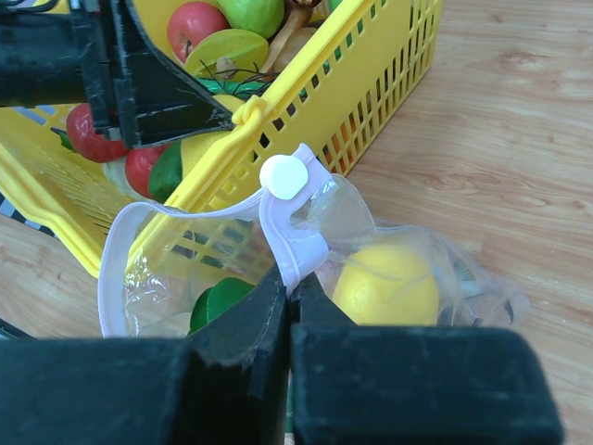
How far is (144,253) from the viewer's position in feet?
0.780

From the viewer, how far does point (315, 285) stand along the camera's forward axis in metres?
0.116

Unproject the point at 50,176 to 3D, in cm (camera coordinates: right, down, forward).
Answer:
(-22.3, -4.2, 36.5)

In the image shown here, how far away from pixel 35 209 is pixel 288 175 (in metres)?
0.245

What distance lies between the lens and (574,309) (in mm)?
374

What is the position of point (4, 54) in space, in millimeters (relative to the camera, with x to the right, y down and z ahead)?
(-171, -98, 235)

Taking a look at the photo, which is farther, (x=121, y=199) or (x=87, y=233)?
(x=121, y=199)

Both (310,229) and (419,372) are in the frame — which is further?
(310,229)

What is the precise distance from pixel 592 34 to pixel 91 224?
0.594 meters

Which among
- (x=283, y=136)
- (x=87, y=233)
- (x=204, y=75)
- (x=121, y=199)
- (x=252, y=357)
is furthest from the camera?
(x=121, y=199)

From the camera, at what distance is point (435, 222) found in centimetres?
44.7

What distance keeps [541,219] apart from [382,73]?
22.9 cm

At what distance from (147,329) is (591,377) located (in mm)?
382

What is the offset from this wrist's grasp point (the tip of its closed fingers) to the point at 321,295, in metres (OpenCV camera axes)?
(0.008, 0.002, -0.042)

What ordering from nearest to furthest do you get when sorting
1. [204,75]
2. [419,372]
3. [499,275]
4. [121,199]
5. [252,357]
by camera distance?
[419,372] → [252,357] → [499,275] → [204,75] → [121,199]

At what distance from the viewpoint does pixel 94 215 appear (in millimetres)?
348

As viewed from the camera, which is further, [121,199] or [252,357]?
[121,199]

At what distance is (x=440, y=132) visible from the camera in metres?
0.485

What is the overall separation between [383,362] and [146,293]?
0.230 meters

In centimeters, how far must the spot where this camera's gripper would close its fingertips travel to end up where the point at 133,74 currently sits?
19.2

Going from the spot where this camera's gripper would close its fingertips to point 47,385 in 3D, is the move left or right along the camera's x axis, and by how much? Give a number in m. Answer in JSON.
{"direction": "left", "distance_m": 0.019}

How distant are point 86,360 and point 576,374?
1.452 feet

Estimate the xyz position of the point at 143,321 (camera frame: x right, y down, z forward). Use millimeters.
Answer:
(-90, 58, 237)

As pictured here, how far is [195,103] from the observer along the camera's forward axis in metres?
0.297

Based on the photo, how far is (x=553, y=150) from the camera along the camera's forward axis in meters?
0.435

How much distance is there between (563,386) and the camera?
355 millimetres

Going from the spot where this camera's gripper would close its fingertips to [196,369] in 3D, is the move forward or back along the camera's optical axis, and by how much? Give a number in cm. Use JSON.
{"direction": "back", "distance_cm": 10.8}
